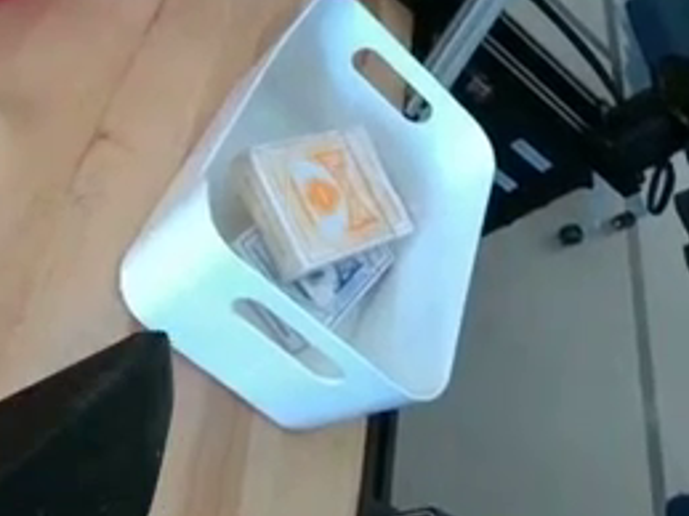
**Question:** What's the depth to the surface at (240, 243)?
**Answer:** 41.6 cm

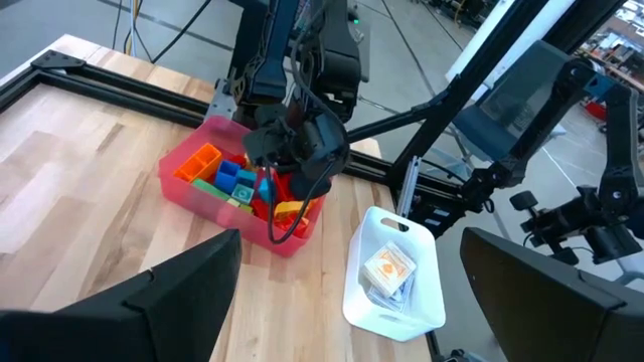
**Question:** What's the depth to the surface at (280, 166)?
**Answer:** 51.3 cm

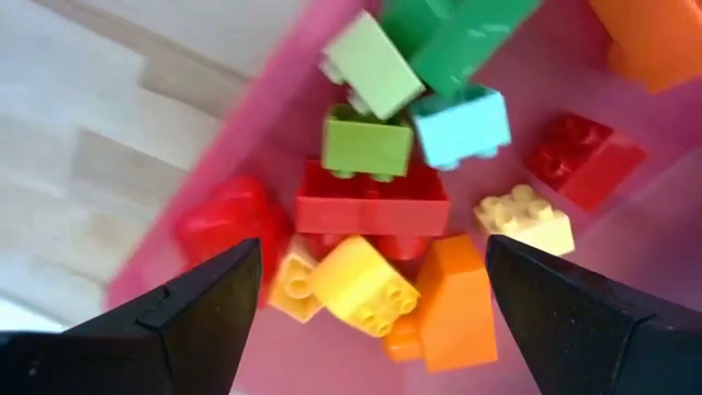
**Question:** What's the depth to the surface at (597, 171)?
**Answer:** 14.2 cm

